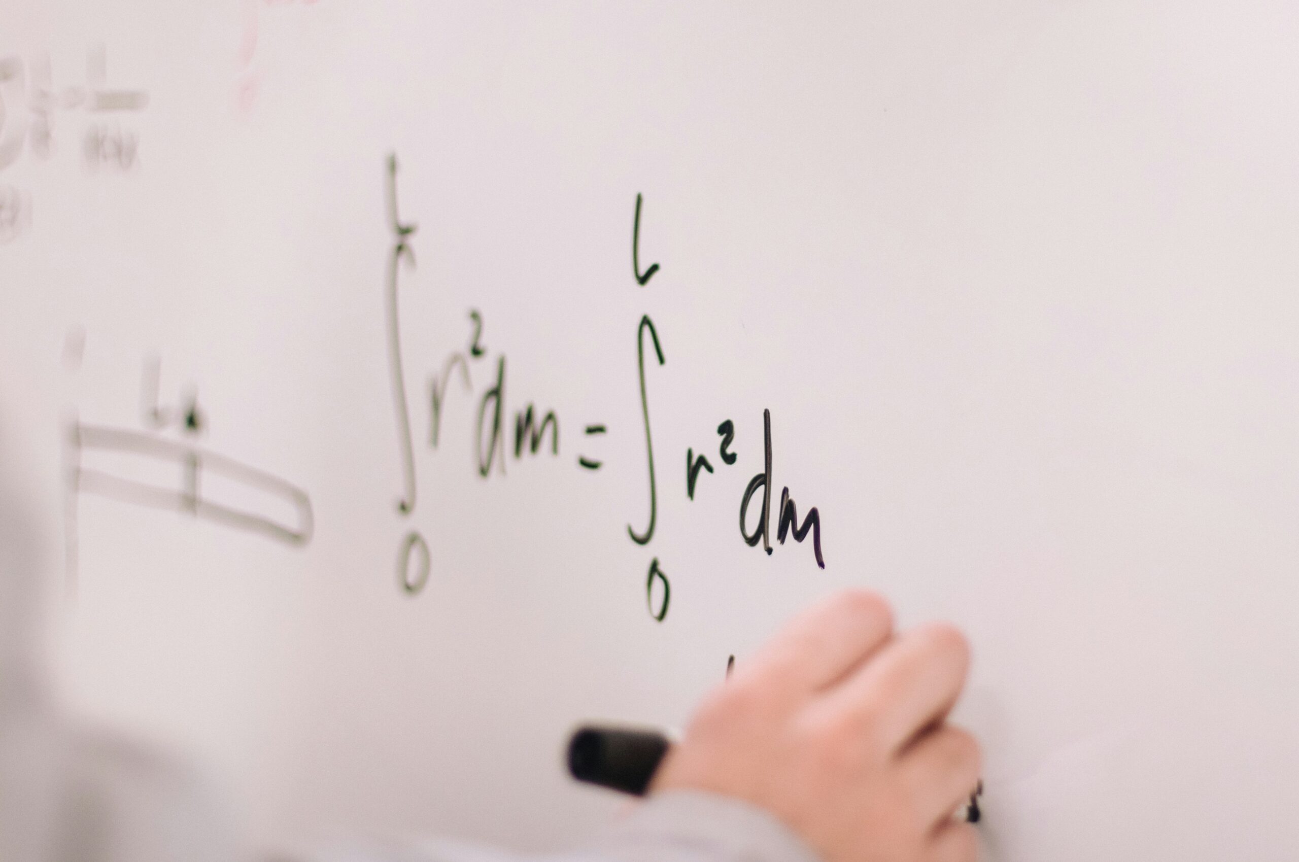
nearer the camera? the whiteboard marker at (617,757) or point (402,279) the whiteboard marker at (617,757)
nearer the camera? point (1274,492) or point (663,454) point (1274,492)
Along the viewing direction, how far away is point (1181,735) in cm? 41.8 cm
